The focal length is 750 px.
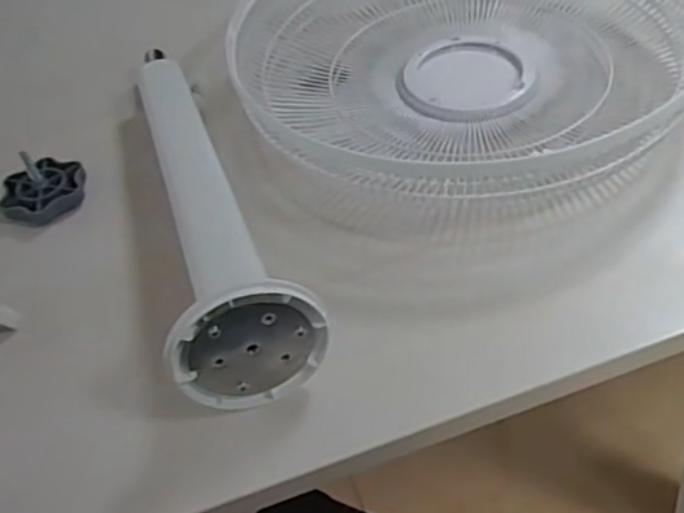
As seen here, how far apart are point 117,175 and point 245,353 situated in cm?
32.9

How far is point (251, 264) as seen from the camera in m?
0.57

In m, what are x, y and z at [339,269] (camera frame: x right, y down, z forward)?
(-0.001, 0.011, 0.606)

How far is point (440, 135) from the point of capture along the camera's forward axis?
71.5cm

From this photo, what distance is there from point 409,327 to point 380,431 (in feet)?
0.26

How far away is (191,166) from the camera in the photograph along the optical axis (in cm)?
64.7

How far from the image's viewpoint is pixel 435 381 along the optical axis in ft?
1.81

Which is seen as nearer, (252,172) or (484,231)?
(484,231)

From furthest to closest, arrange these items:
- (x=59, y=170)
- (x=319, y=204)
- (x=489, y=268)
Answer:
(x=59, y=170)
(x=319, y=204)
(x=489, y=268)

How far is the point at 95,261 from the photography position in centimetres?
68.0

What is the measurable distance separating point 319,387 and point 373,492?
854 mm

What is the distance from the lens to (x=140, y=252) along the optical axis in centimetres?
68.6

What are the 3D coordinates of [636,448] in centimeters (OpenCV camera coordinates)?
(49.9, 32.6, 121.9)

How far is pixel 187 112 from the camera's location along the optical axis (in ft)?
2.45

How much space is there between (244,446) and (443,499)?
33.81 inches

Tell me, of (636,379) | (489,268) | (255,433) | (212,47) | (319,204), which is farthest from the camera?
(636,379)

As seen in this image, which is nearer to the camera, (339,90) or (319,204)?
(319,204)

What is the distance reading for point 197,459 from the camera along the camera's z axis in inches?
20.85

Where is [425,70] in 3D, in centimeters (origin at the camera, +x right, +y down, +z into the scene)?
(8.6, -19.0, 77.0)

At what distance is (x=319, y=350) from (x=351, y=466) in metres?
0.08

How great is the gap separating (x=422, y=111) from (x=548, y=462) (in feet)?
2.60

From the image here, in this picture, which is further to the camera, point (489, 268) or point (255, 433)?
point (489, 268)

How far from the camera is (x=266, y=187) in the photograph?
2.281 feet
